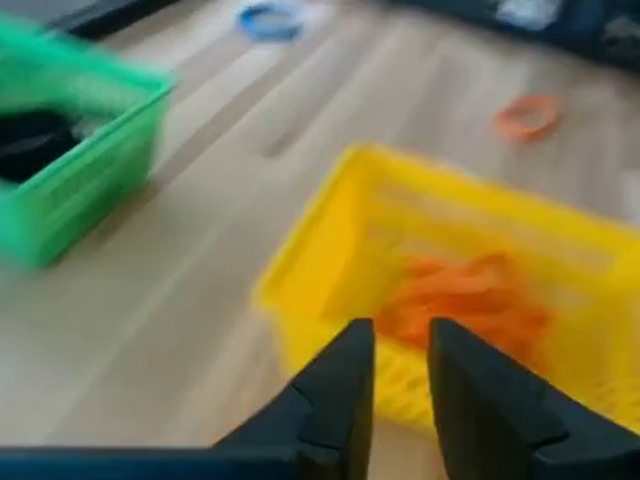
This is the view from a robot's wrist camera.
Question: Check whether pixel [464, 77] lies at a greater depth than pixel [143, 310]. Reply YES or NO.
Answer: YES.

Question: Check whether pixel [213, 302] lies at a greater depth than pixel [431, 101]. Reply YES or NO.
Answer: NO.

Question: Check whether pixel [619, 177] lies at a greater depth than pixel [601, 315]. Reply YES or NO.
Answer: YES.

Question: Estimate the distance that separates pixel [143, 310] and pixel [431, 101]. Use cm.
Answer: Approximately 28.6 centimetres.

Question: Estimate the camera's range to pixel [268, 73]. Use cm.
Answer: Approximately 41.6 centimetres.

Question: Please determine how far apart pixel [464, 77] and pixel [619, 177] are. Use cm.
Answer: Approximately 16.3 centimetres.

